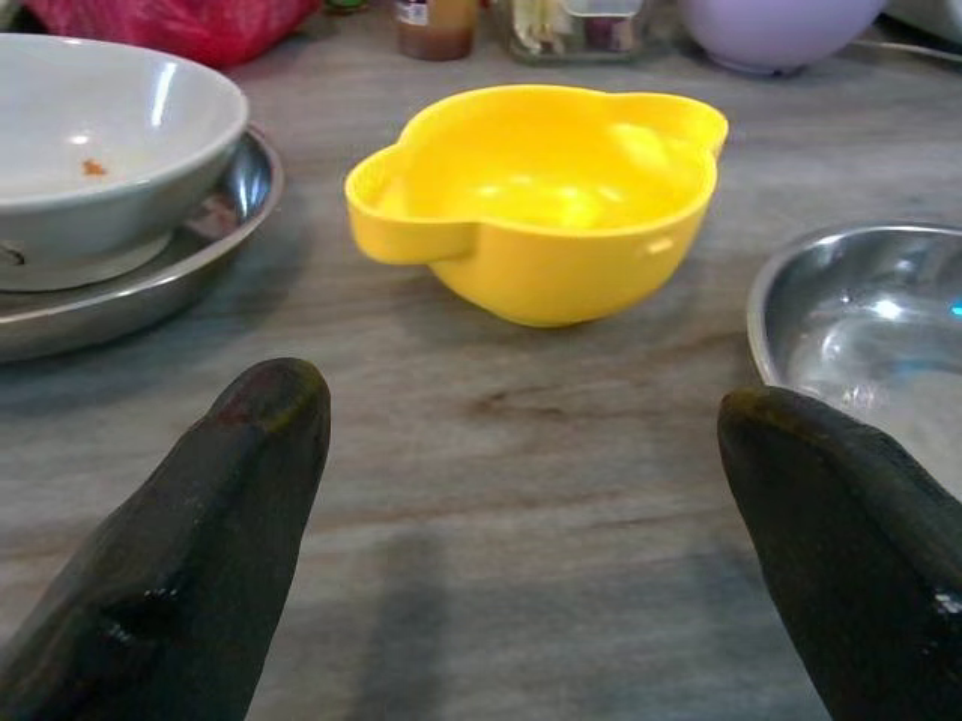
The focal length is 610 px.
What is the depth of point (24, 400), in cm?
19.2
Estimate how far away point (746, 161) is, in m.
0.321
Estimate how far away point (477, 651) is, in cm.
14.6
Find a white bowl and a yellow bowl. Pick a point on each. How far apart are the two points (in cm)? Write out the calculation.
White bowl: at (117, 134), depth ≈ 25.2 cm
Yellow bowl: at (552, 202), depth ≈ 25.0 cm
Difference across the image ≈ 18.2 cm
Depth difference = 25.2 - 25.0 = 0.2 cm
Total distance = √(difference across the image² + depth difference²) = √(18.2² + 0.2²) = 18.2 cm
